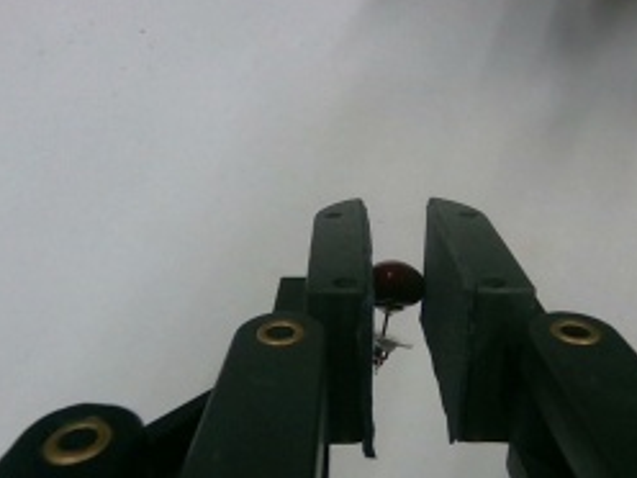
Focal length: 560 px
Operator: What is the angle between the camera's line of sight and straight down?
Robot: 28 degrees
